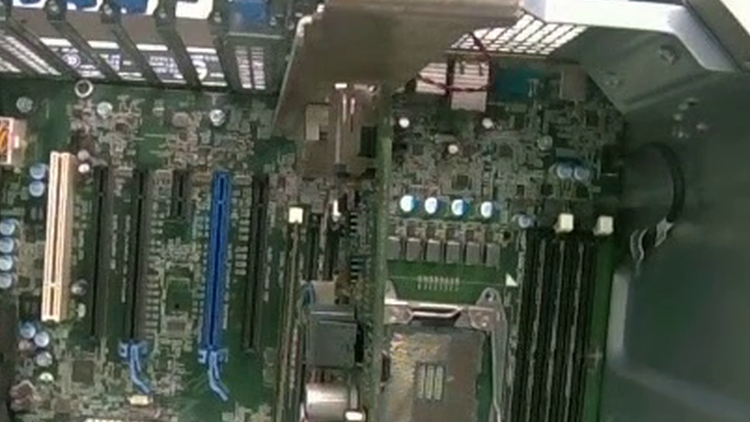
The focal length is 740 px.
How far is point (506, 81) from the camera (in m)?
0.369
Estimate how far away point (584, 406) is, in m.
0.383
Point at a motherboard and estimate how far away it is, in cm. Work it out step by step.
Position in the image: (183, 266)
Opposite edges: (20, 336), (605, 316)
Apparent size = sqrt((605 - 20)^2 + (336 - 316)^2) = 585 px
Actual size ≈ 30.4 cm
Distance = focal length * actual size / apparent size = 740 * 30.4 / 585 = 38.5 cm
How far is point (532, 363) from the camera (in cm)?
38.2
